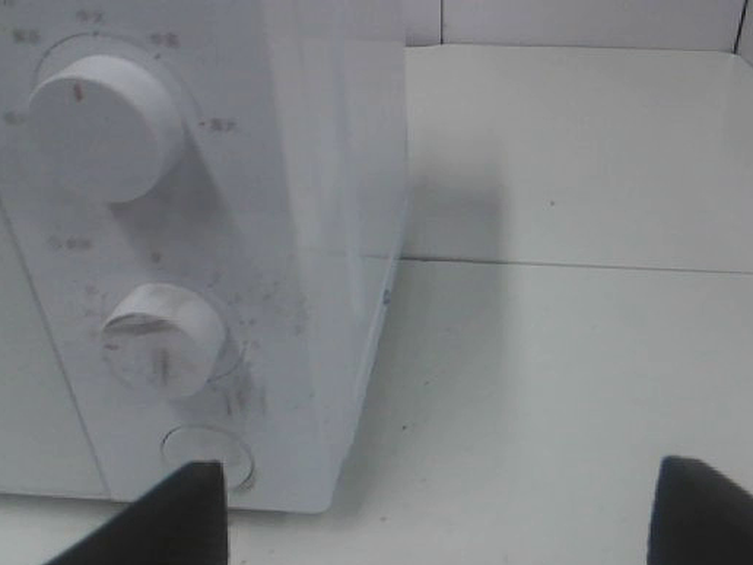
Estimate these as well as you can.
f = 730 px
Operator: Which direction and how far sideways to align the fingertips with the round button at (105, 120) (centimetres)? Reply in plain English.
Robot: To be in line with the round button at (105, 120), the fingertips should slide 8.7 centimetres left.
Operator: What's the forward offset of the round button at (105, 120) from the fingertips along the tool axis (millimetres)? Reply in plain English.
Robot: The fingertips would come level with the round button at (105, 120) after a forward move of 104 millimetres.
